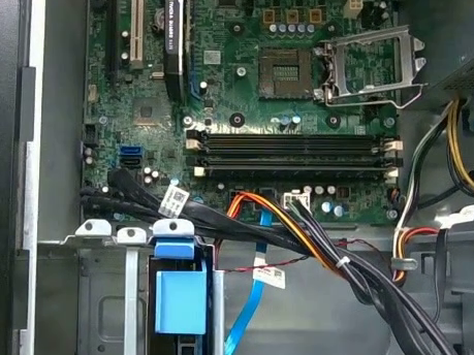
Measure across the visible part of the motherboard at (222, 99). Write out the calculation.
Actual size ≈ 22.3 cm
Opposite edges: (86, 99), (376, 99)
Size in pixels = 376 − 86 = 290 px
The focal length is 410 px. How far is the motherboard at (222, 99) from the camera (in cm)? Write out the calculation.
Depth = focal length × actual size ÷ size in pixels = 410 × 22.3 ÷ 290 = 31.5 cm
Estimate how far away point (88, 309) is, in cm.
32.6
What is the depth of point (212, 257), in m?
0.186
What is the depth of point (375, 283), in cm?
24.9
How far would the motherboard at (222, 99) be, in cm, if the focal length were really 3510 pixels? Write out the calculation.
Depth = focal length × actual size ÷ size in pixels = 3510 × 22.3 ÷ 290 = 269.9 cm
